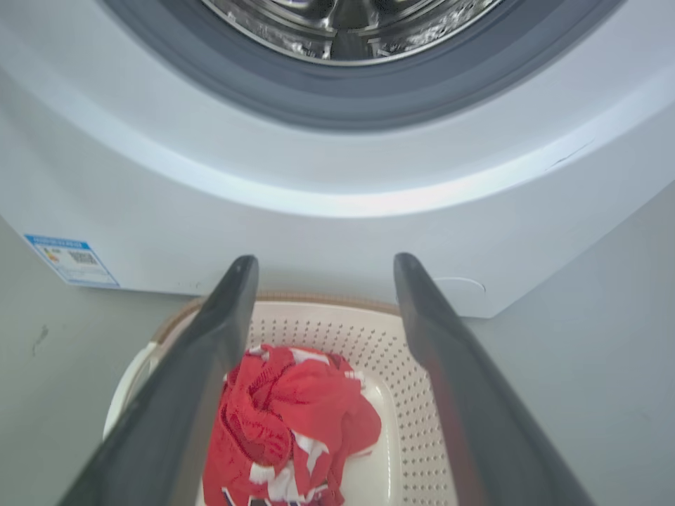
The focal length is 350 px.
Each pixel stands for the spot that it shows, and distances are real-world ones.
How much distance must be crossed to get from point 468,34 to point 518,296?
0.33m

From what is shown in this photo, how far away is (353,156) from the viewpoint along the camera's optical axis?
0.958 ft

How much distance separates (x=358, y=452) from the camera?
389 millimetres

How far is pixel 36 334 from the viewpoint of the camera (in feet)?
1.46

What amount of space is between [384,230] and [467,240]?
3.43 inches

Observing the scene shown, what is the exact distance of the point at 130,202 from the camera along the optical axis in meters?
0.32

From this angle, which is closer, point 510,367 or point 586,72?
point 586,72

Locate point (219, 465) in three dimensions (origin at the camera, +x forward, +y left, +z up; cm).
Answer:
(33.7, 11.6, -20.8)

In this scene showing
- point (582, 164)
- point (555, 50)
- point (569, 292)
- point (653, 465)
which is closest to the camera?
point (555, 50)

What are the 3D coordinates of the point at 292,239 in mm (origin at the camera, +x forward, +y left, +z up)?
(356, 46, 14)

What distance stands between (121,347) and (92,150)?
292 mm

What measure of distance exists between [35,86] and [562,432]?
2.253 ft

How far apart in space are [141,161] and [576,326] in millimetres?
673

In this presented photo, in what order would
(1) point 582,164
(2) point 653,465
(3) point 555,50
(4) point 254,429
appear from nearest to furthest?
(3) point 555,50 < (1) point 582,164 < (4) point 254,429 < (2) point 653,465

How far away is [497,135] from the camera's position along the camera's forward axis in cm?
27.1

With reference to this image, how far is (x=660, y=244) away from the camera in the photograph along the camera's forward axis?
2.424 feet

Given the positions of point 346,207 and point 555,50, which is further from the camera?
point 346,207

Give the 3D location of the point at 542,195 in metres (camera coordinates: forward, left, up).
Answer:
(0.296, -0.177, 0.050)

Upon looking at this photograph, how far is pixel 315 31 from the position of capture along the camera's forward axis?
1.804 ft

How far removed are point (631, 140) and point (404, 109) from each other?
0.552 feet

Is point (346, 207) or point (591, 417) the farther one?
point (591, 417)

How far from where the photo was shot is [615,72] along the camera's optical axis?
225mm

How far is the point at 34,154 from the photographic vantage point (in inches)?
10.59
